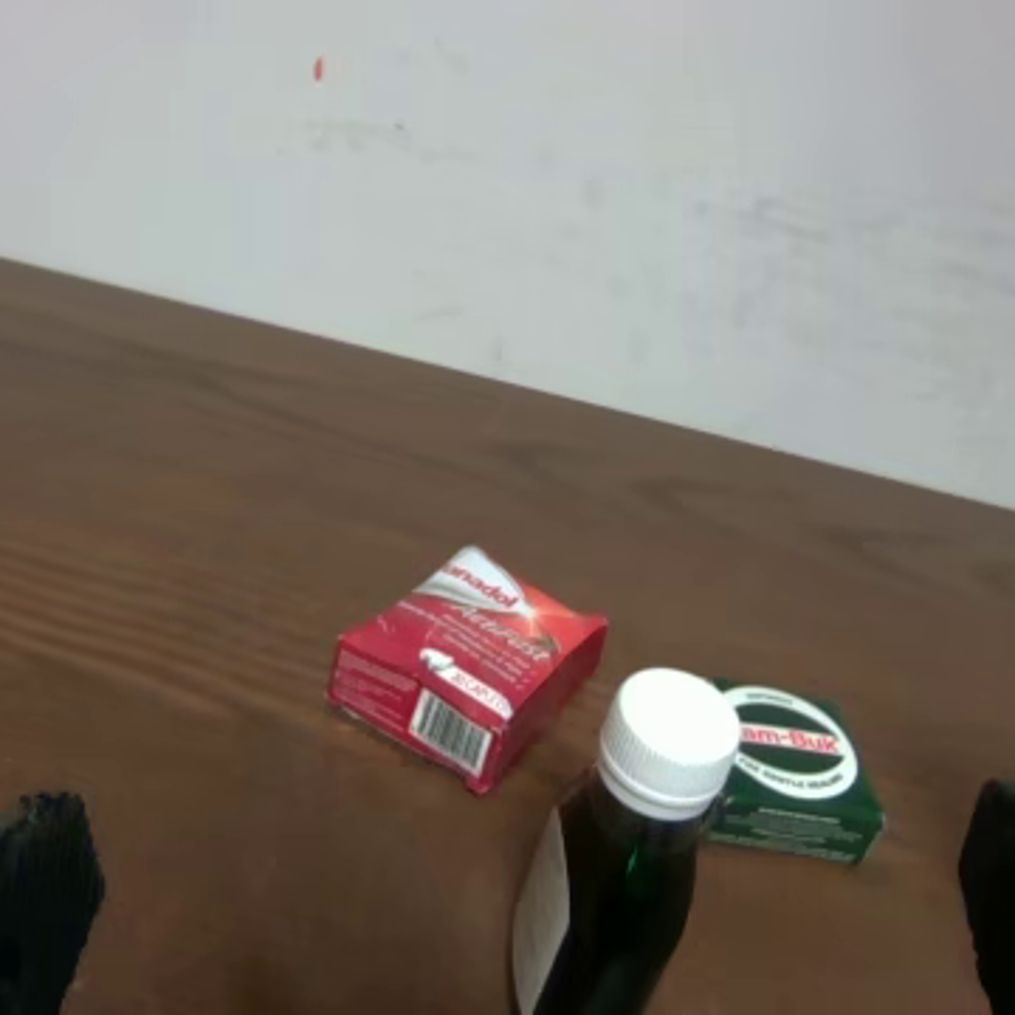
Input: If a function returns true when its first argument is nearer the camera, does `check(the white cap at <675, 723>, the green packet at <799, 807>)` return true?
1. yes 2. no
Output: 1. yes
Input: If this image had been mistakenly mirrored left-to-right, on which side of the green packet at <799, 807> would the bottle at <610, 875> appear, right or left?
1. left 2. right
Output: 2. right
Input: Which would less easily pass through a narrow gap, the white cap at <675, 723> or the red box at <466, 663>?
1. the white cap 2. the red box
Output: 2. the red box
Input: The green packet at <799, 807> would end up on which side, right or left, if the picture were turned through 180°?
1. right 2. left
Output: 2. left
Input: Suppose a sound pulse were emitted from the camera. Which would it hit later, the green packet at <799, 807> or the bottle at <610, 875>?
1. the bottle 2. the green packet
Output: 2. the green packet
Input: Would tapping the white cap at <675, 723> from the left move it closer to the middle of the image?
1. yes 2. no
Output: 2. no
